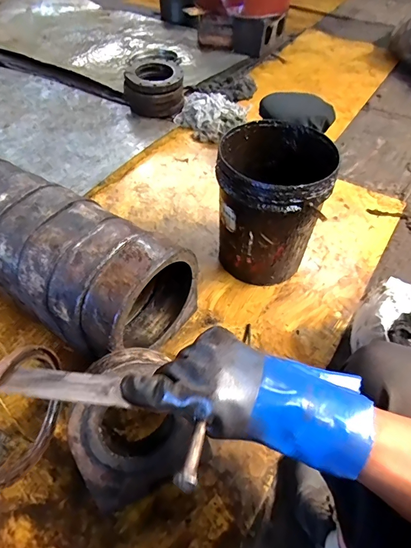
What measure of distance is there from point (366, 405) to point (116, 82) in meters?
2.01

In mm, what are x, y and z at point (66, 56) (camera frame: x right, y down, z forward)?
(-808, -1261, 2116)

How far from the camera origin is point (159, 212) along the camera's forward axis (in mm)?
1308

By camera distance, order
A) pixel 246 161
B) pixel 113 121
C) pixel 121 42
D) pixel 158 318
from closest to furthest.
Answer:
pixel 158 318, pixel 246 161, pixel 113 121, pixel 121 42

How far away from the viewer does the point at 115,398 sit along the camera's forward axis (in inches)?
14.21

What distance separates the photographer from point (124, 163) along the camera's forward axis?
1468mm

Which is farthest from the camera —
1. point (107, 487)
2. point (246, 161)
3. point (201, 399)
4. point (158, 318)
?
point (246, 161)

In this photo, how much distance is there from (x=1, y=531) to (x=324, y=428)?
72.4cm

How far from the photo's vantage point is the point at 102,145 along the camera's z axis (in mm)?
1540

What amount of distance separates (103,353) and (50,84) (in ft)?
5.67

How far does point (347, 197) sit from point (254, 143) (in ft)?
1.77

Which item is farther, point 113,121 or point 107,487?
point 113,121

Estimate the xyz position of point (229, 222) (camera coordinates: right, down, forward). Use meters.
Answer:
(0.063, -0.138, 0.972)

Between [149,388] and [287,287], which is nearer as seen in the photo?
[149,388]

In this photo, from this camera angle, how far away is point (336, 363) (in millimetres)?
954

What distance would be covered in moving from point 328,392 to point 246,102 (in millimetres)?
1798

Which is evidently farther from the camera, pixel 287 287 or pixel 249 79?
pixel 249 79

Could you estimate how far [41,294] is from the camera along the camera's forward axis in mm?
791

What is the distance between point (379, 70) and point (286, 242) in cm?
179.0

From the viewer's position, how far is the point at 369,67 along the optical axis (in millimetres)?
2131

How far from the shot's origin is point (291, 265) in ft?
3.49

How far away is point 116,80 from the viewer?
6.337ft

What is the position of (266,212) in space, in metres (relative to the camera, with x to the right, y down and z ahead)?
(0.146, -0.146, 0.865)
